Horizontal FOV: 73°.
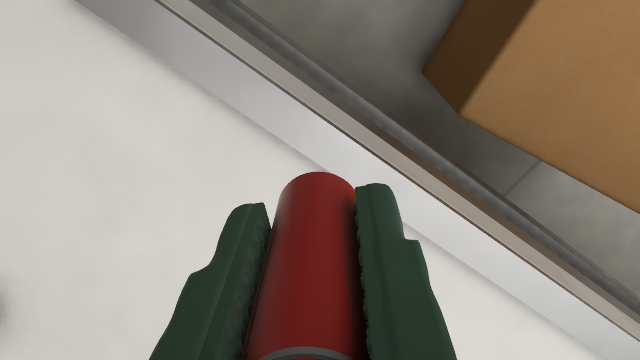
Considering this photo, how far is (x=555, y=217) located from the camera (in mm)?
1297

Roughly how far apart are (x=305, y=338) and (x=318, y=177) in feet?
0.219

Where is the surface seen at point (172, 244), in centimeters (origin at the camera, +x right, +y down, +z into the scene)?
(-12.4, 5.4, 36.6)

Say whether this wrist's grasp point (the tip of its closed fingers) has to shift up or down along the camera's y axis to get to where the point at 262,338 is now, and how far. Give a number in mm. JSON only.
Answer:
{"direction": "down", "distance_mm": 22}

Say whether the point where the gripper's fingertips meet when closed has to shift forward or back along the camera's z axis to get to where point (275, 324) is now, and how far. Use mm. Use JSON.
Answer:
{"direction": "back", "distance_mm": 64}

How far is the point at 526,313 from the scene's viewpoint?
0.387 meters

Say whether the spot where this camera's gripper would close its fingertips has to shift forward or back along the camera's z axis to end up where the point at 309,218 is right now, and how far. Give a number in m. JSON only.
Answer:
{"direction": "back", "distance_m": 0.031}

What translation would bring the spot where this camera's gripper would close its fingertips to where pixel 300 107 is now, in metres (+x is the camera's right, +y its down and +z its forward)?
(-0.013, -0.059, 0.158)

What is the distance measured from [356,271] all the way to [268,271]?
0.021m

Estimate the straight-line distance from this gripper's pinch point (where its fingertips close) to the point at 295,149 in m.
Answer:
0.184

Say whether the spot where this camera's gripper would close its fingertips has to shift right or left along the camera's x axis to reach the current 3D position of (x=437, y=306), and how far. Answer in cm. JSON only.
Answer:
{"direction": "right", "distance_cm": 2.2}

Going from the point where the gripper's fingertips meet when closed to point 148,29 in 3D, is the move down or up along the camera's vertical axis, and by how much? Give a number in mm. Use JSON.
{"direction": "up", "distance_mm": 106}

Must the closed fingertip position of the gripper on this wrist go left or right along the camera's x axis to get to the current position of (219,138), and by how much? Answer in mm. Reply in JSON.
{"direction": "left", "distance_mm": 74}

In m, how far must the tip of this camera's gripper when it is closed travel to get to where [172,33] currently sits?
0.199

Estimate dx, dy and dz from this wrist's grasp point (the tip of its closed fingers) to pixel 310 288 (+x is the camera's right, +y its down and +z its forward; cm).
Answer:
(-0.1, 1.4, -5.7)

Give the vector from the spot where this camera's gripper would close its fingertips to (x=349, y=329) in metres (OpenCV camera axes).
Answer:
(0.006, 0.020, -0.064)

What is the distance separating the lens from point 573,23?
0.712m

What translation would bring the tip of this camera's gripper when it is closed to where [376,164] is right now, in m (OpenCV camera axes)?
(0.043, -0.019, 0.175)

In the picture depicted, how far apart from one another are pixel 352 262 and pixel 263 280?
21 mm

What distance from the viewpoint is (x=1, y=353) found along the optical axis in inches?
16.78
